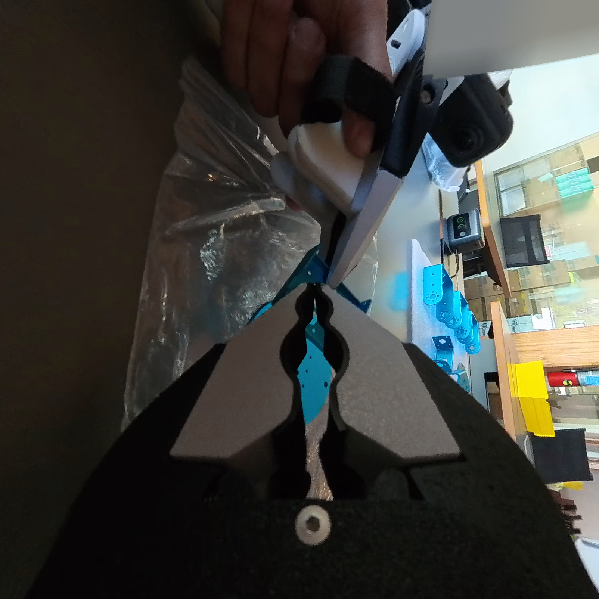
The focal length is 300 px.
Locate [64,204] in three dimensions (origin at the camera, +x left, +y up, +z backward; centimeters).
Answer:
(8.1, 3.2, -11.3)

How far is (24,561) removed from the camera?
0.086m

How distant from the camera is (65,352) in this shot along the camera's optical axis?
4.10 inches

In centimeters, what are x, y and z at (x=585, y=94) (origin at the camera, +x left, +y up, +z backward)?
(-408.4, 289.5, -419.5)

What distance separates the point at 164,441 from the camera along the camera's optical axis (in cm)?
6.7

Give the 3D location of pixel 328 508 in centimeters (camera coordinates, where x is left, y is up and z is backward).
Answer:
(-0.5, -3.6, -4.9)

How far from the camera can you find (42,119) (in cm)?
11.4

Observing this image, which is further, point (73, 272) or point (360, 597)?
point (73, 272)

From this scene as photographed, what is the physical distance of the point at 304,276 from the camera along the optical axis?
0.507ft

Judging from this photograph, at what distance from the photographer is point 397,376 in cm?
8.0

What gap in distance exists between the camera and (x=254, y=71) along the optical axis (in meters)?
0.161

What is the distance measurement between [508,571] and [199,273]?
0.144m

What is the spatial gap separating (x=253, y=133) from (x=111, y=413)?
6.87 inches

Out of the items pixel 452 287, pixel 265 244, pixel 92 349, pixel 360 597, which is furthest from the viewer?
pixel 452 287

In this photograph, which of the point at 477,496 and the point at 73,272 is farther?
the point at 73,272

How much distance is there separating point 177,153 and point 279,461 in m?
0.145

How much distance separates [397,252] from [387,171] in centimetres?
22.9

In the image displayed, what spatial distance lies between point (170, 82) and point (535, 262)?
2.540 m

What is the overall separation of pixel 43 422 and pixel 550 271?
4888 millimetres

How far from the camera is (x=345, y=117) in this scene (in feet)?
0.485

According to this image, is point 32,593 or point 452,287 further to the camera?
point 452,287

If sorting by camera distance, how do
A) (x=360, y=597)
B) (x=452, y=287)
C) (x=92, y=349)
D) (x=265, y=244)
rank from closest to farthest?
(x=360, y=597)
(x=92, y=349)
(x=265, y=244)
(x=452, y=287)

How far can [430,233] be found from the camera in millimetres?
505
